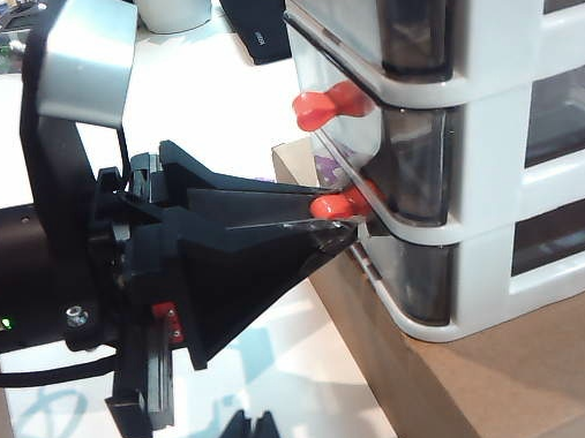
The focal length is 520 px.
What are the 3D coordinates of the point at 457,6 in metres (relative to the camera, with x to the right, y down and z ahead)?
(0.041, -0.053, 0.130)

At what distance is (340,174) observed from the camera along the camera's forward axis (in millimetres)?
232

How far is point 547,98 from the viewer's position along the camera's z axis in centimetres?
16.1

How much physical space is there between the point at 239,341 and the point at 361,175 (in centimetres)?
17.5

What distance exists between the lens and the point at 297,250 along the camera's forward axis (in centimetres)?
20.9

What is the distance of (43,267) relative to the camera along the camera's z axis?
0.19 metres

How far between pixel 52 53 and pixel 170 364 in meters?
0.10

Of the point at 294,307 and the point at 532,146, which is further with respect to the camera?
the point at 294,307

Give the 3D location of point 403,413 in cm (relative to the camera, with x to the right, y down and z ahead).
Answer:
(5.3, 9.2, 24.7)

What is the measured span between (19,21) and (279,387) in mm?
921

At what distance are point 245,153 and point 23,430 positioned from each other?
31.3 centimetres

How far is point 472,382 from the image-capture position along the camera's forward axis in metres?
0.19

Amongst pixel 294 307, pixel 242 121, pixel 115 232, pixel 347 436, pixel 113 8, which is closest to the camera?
pixel 113 8

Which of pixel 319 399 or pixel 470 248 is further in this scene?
pixel 319 399

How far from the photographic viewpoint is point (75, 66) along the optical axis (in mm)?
147

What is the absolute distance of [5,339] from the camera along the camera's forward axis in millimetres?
194

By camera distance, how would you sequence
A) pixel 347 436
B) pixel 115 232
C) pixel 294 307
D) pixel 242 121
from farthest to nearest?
pixel 242 121 > pixel 294 307 > pixel 347 436 > pixel 115 232

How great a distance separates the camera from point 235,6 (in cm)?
89.9

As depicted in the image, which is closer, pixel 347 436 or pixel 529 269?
pixel 529 269

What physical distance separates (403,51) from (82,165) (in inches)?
4.60

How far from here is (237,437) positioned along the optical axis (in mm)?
88

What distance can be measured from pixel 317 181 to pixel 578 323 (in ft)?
0.52

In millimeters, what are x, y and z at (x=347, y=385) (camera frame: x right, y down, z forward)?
(32, 95, 297)
